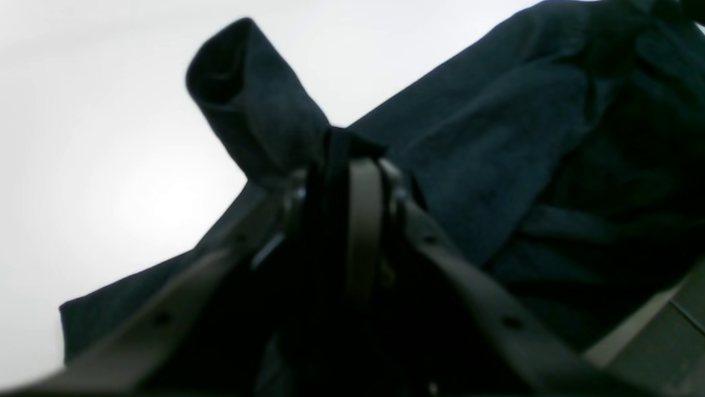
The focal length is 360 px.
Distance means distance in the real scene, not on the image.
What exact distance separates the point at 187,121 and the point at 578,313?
0.241m

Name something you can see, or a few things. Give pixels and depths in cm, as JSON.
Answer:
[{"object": "t-shirt", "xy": [500, 137], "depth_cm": 19.4}]

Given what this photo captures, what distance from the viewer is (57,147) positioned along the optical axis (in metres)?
0.217

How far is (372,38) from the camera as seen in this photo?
0.243 metres

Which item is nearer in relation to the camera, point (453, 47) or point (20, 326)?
point (20, 326)

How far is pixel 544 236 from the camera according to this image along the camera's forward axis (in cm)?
17.9

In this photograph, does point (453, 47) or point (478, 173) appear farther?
point (453, 47)

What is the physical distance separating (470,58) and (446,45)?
0.022 metres

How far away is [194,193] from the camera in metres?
0.210

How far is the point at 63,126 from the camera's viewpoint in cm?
22.1

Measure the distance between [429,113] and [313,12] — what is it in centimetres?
11.4

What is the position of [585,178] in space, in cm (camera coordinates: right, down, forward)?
(12.0, -1.0, 19.1)

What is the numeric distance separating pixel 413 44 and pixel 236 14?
4.83 inches

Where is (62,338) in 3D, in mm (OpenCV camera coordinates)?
(-157, 76, 185)

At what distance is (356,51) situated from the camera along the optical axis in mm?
240

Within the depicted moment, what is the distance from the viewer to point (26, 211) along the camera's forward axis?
8.05 inches

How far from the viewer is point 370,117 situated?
0.211 meters
